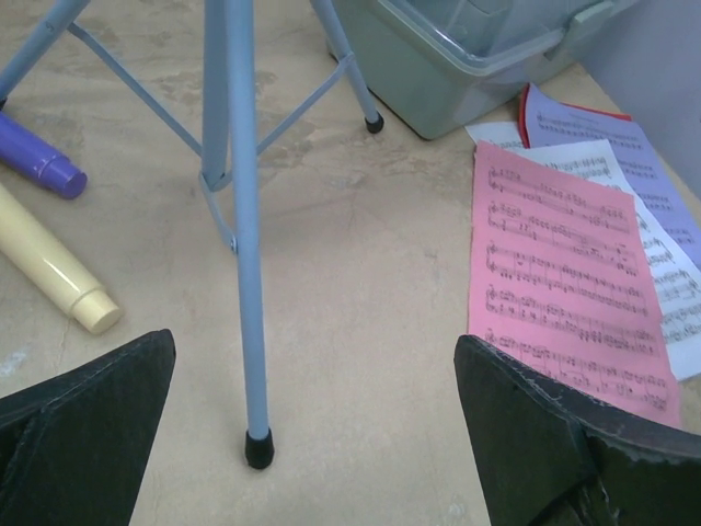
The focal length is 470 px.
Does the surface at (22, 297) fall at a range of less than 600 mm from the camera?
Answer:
Yes
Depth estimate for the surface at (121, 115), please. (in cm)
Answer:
44.5 cm
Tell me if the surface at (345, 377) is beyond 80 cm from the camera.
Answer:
No
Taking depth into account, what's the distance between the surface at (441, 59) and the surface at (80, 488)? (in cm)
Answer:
45.2 cm
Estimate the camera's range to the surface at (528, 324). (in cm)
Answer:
44.7 cm
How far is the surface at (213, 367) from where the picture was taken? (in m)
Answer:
0.347 m
